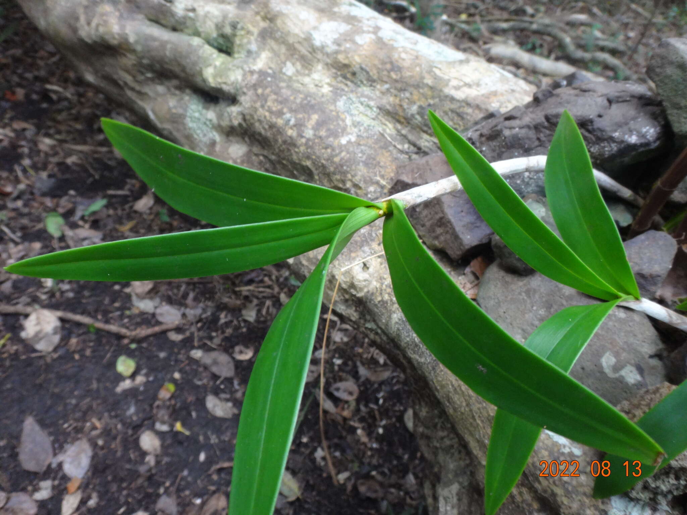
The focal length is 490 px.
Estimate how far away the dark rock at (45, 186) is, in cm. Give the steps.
Edges: (33, 183), (57, 183)
Real span ≈ 3.0 cm
Apparent span = 57 - 33 = 24 px
Distance = focal length × real span / apparent span = 490 × 3.0 / 24 = 61.2 cm
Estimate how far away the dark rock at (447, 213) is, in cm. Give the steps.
Edges: (408, 161), (469, 256)
Real span ≈ 8.1 cm
Apparent span = √((469 - 408)² + (256 - 161)²) = 113 px
Distance = focal length × real span / apparent span = 490 × 8.1 / 113 = 35.1 cm
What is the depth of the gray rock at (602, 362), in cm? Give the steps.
Edges: (488, 266), (662, 382)
Real span ≈ 12.2 cm
Apparent span = √((662 - 488)² + (382 - 266)²) = 209 px
Distance = focal length × real span / apparent span = 490 × 12.2 / 209 = 28.6 cm
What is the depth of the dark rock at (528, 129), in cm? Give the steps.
Edges: (462, 134), (668, 133)
Real span ≈ 14.7 cm
Apparent span = √((668 - 462)² + (134 - 133)²) = 206 px
Distance = focal length × real span / apparent span = 490 × 14.7 / 206 = 35.0 cm
